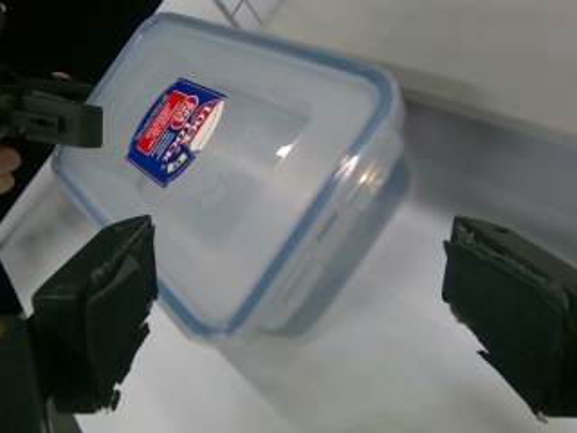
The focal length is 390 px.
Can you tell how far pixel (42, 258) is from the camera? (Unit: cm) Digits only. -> 31.8
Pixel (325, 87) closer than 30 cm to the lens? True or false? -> True.
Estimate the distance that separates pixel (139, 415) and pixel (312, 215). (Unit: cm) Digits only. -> 17.0
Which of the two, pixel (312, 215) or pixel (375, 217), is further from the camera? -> pixel (375, 217)
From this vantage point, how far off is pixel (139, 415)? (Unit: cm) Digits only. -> 22.0
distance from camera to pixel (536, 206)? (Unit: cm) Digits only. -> 16.7
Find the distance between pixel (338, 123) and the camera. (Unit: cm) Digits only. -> 14.3
